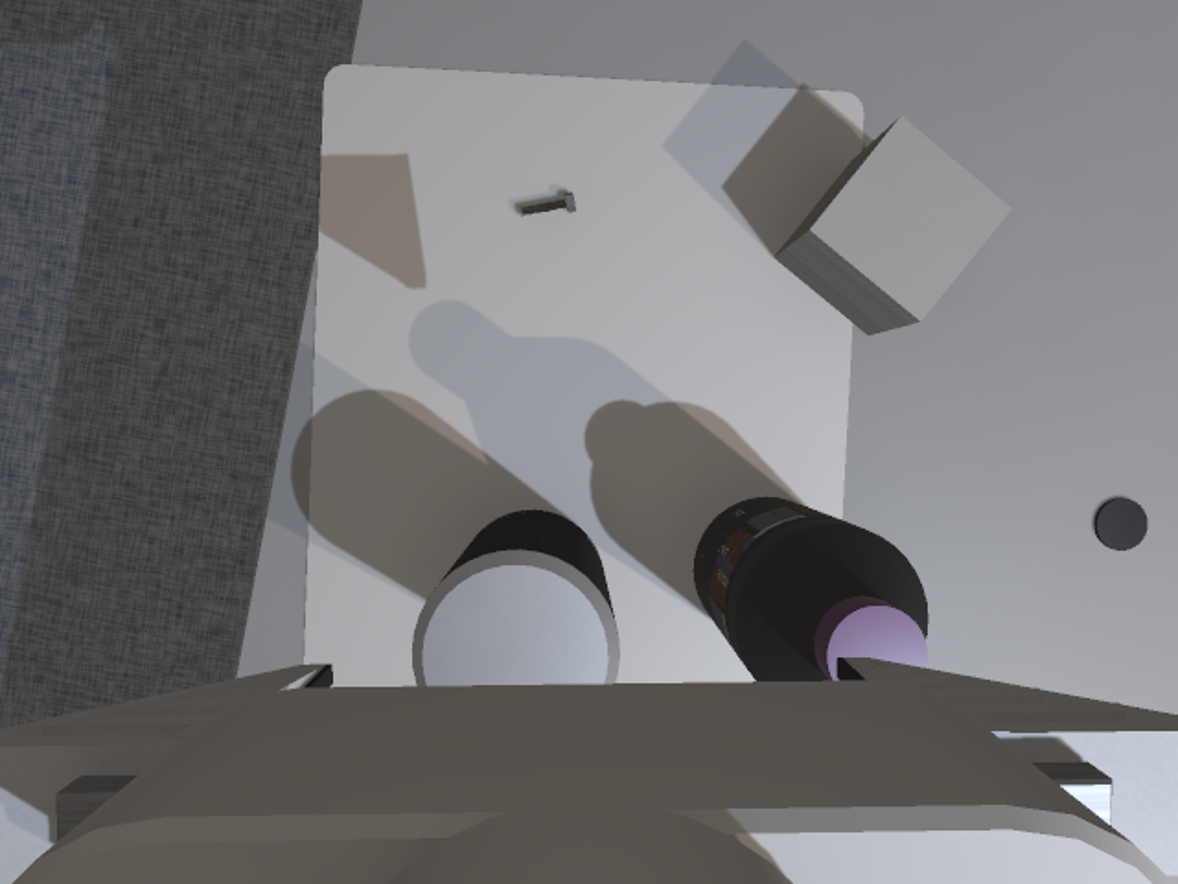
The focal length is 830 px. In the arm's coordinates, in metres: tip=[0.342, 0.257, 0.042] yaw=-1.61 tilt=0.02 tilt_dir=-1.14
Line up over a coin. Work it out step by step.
Coin: pixel (1121, 523)
Going straight down, the gripper lands at: (579, 578)
Offset right in the picture ≈ 0.253 m
Offset up in the picture ≈ -0.001 m
Picture right, in the arm's axes = (cos(yaw), sin(yaw)) = (cos(-1.61), sin(-1.61)) = (-0.039, -0.999)
Picture up, in the arm's axes = (-sin(yaw), cos(yaw)) = (0.999, -0.039)
Move = offset right × picture right + offset up × picture up = 0.253 × (-0.039, -0.999) + (-0.001) × (0.999, -0.039) = (-0.011, -0.253) m
New position = tip + move = (0.342, 0.257) + (-0.011, -0.253) = (0.331, 0.004) m
Distance to move = √((-0.011)² + (-0.253)²) = 0.253 m
Lined up already (within 0.02 m)? 0.253 ≥ 0.02, so no
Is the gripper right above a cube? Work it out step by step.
Cube: pixel (893, 231)
Going straight down, the gripper lands at: (579, 578)
Offset right in the picture ≈ 0.124 m
Offset up in the picture ≈ 0.122 m
Picture right, in the arm's axes = (cos(yaw), sin(yaw)) = (cos(-1.61), sin(-1.61)) = (-0.039, -0.999)
Picture up, in the arm's axes = (-sin(yaw), cos(yaw)) = (0.999, -0.039)
Move = offset right × picture right + offset up × picture up = 0.124 × (-0.039, -0.999) + 0.122 × (0.999, -0.039) = (0.117, -0.129) m
New position = tip + move = (0.342, 0.257) + (0.117, -0.129) = (0.459, 0.128) m
Distance to move = √(0.117² + (-0.129)²) = 0.174 m
Lined up (within 0.02 m)? 0.174 ≥ 0.02, so no
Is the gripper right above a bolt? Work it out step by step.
Bolt: pixel (551, 205)
Going straight down, the gripper lands at: (579, 578)
Offset right in the picture ≈ -0.010 m
Offset up in the picture ≈ 0.146 m
Picture right, in the arm's axes = (cos(yaw), sin(yaw)) = (cos(-1.61), sin(-1.61)) = (-0.039, -0.999)
Picture up, in the arm's axes = (-sin(yaw), cos(yaw)) = (0.999, -0.039)
Move = offset right × picture right + offset up × picture up = -0.010 × (-0.039, -0.999) + 0.146 × (0.999, -0.039) = (0.146, 0.004) m
New position = tip + move = (0.342, 0.257) + (0.146, 0.004) = (0.488, 0.261) m
Distance to move = √(0.146² + 0.004²) = 0.146 m
Lined up (within 0.02 m)? 0.146 ≥ 0.02, so no
